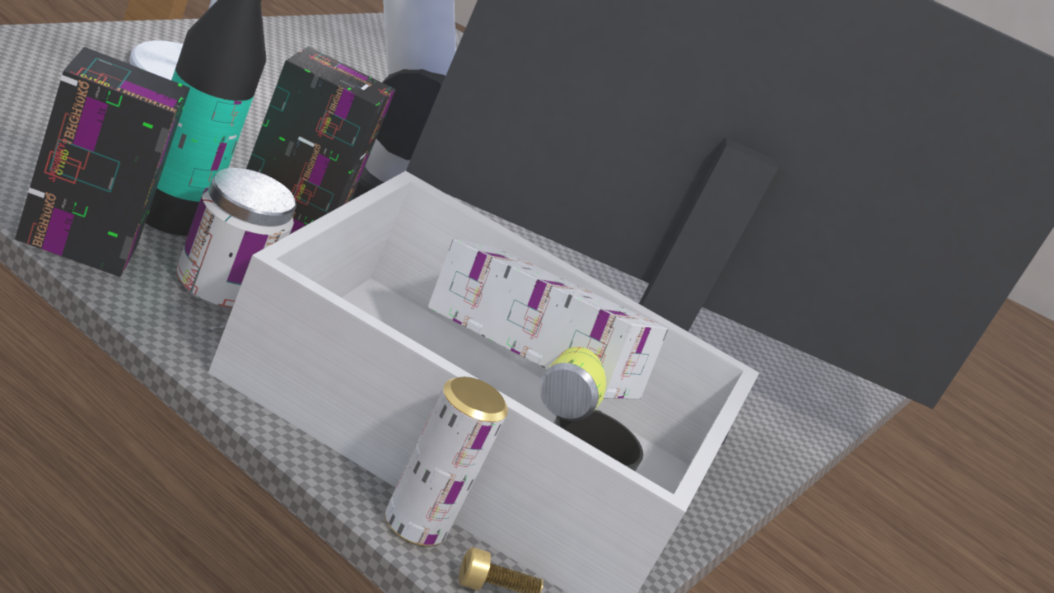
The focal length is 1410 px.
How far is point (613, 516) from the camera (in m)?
1.101
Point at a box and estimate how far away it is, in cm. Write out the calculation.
Position in the image: (100, 161)
Opposite edges: (66, 258), (131, 65)
Size in pixels = sqrt((131 - 66)^2 + (258 - 65)^2) = 204 px
Real size: about 18.0 cm
Distance = focal length * real size / size in pixels = 1410 * 18.0 / 204 = 124.4 cm
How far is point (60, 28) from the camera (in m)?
1.655
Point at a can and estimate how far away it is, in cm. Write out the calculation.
Position in the image: (445, 460)
Opposite edges: (405, 540), (484, 382)
Size in pixels = sqrt((484 - 405)^2 + (540 - 382)^2) = 177 px
Real size: about 14.1 cm
Distance = focal length * real size / size in pixels = 1410 * 14.1 / 177 = 112.3 cm
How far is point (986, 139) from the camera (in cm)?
135.6
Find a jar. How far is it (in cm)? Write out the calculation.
Position in the image: (232, 232)
Opposite edges: (212, 305), (260, 173)
Size in pixels = sqrt((260 - 212)^2 + (305 - 173)^2) = 140 px
Real size: about 12.8 cm
Distance = focal length * real size / size in pixels = 1410 * 12.8 / 140 = 128.9 cm
